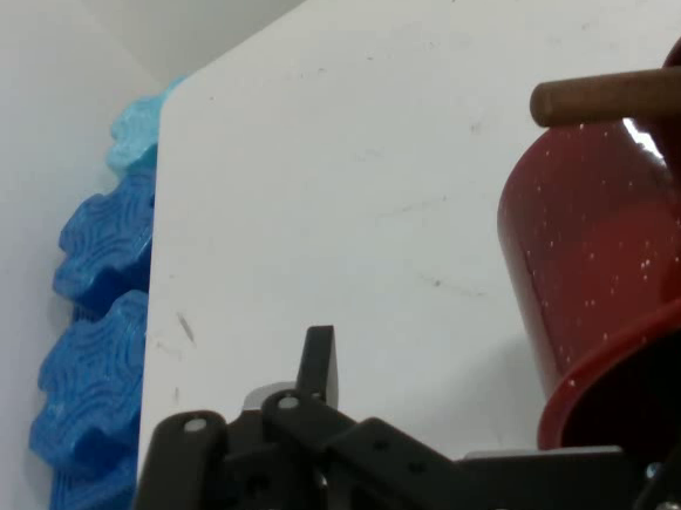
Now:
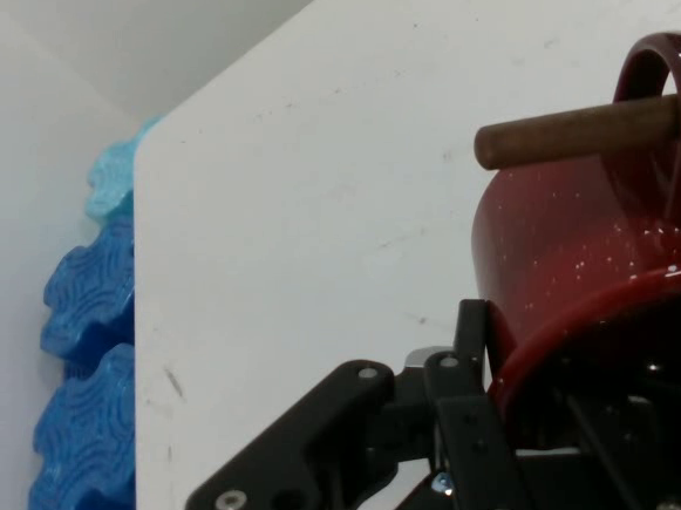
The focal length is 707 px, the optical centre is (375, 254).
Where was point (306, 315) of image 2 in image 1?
[322, 272]
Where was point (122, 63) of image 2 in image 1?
[152, 23]
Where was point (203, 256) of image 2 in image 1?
[223, 209]
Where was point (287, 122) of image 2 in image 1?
[317, 86]
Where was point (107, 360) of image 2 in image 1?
[118, 305]
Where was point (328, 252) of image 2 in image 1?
[349, 213]
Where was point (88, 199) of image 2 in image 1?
[110, 151]
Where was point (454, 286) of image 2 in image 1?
[472, 250]
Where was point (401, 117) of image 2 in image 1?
[432, 88]
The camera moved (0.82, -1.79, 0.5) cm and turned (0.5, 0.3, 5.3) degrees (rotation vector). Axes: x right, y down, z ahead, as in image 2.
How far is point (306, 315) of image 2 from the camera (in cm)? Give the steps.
Match in image 1: (322, 272)
Lens distortion: small
Corrected for the turn = (322, 272) rotated by (-0.5, -0.3, -5.3) degrees = (320, 283)
Parallax in y = 283 − 315 = -32 px
Pixels from centre = 283 − 254 = 29 px
Depth = (focal length × move down − pixels from centre × move ahead) ÷ parallax = (707 × (-1.79) − 29 × 0.5) ÷ (-32) = (-1265.53 − 14.5) ÷ (-32) = -1280.03 ÷ (-32) = 40.0 cm
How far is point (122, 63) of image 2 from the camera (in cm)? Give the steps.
Match in image 1: (152, 23)
Lens distortion: small
Corrected for the turn = (152, 23) rotated by (-0.5, -0.3, -5.3) degrees = (128, 51)
Parallax in y = 51 − 63 = -12 px
Pixels from centre = 51 − 254 = -203 px
Depth = (focal length × move down − pixels from centre × move ahead) ÷ parallax = (707 × (-1.79) − (-203) × 0.5) ÷ (-12) = (-1265.53 − (-101.5)) ÷ (-12) = -1164.03 ÷ (-12) = 97.0 cm
